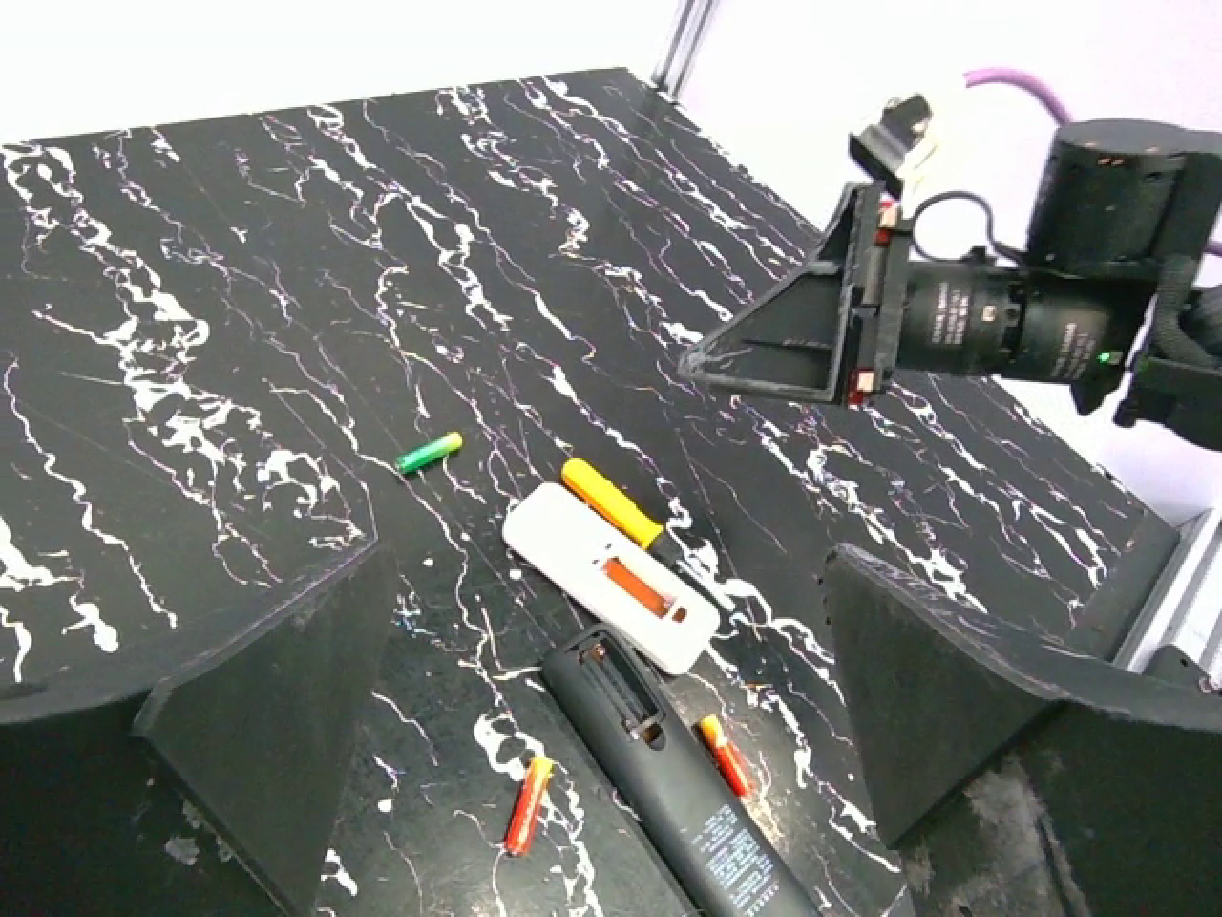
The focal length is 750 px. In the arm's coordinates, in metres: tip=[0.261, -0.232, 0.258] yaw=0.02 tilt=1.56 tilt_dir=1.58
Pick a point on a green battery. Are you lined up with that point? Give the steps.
Green battery: pixel (430, 453)
Where the gripper would land, going straight down: (445, 842)
Offset right in the picture: about -0.041 m
Offset up in the picture: about 0.206 m
Picture right, in the arm's axes = (cos(yaw), sin(yaw)) = (cos(0.02), sin(0.02)) = (1.000, 0.020)
Picture up, in the arm's axes = (-sin(yaw), cos(yaw)) = (-0.020, 1.000)
Move = offset right * picture right + offset up * picture up = -0.041 * (1.000, 0.020) + 0.206 * (-0.020, 1.000) = (-0.045, 0.205) m
New position = tip + move = (0.261, -0.232) + (-0.045, 0.205) = (0.216, -0.027) m
Distance to move = sqrt((-0.045)^2 + 0.205^2) = 0.210 m
Lined up (within 0.02 m)? 0.210 >= 0.02, so no
